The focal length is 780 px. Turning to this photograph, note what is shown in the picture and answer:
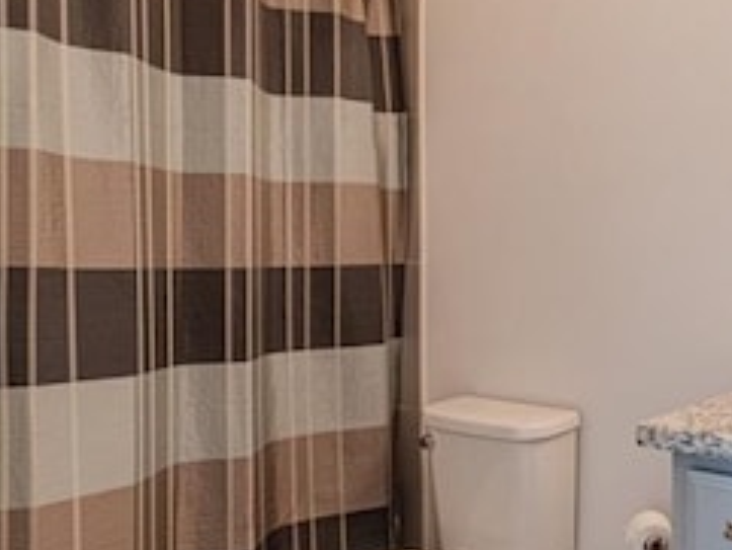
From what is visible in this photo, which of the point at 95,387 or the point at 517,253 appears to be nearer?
the point at 95,387

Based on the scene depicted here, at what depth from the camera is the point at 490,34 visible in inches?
70.2

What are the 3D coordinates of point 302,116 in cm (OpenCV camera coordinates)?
(-12, -35, 181)

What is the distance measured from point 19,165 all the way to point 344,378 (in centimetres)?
80

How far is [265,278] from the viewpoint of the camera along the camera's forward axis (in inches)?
69.0

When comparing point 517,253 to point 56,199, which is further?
point 517,253

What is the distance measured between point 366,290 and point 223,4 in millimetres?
687

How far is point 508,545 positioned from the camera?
1.57m

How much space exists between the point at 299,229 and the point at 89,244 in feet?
1.55

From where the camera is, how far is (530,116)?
170cm

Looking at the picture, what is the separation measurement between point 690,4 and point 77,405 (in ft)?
4.35

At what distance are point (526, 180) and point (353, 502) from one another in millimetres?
854

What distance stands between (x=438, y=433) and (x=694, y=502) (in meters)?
0.80

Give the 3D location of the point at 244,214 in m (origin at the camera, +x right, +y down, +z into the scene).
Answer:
(-0.23, -0.13, 1.70)

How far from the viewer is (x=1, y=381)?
140cm

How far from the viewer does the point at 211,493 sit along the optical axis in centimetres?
166

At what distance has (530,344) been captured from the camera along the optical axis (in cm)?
171

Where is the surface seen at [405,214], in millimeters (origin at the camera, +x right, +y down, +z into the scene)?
(121, -153, 1985)

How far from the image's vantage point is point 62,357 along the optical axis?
1429 millimetres

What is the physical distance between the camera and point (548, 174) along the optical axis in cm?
167

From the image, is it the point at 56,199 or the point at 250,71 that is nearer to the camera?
the point at 56,199
